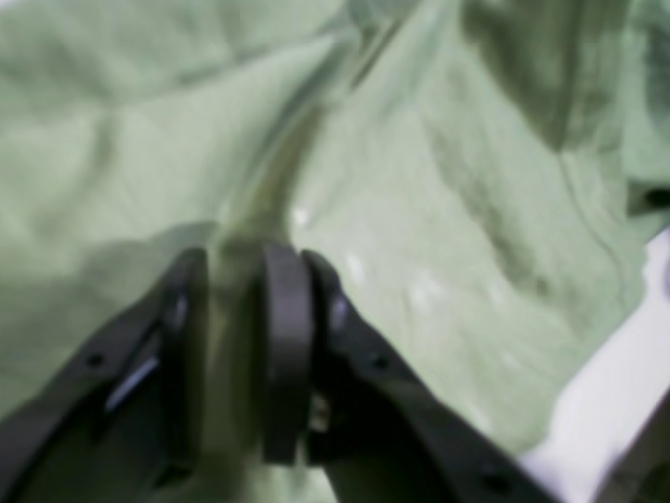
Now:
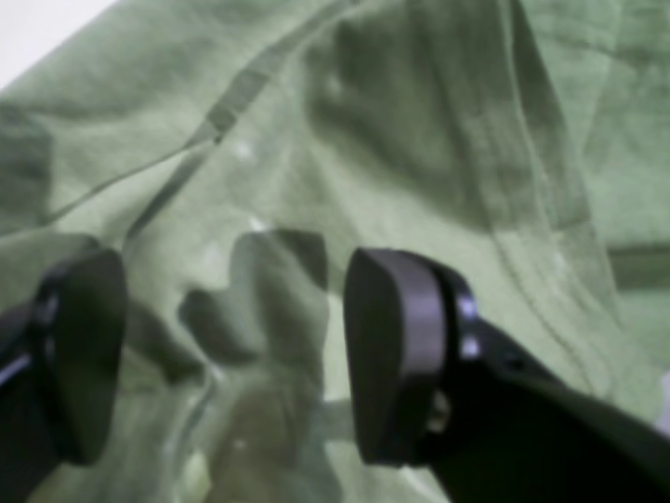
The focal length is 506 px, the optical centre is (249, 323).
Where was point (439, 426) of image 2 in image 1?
on the gripper
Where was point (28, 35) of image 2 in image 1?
out of view
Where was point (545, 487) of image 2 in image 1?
on the gripper
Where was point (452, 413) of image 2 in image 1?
on the gripper
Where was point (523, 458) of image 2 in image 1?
on the gripper
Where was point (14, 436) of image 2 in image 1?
on the gripper
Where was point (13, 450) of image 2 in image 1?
on the gripper
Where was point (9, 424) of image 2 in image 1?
on the gripper
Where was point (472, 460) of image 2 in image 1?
on the gripper
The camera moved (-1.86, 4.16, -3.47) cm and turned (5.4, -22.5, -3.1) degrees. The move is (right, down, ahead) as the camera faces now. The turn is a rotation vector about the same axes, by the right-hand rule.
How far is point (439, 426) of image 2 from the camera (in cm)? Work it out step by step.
Same point in image 1: it moves with the camera, so can't triangulate
Estimated depth ≈ 8.6 cm
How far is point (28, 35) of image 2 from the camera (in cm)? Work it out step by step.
Same point in image 1: out of view, so can't triangulate
Estimated depth ≈ 14.7 cm
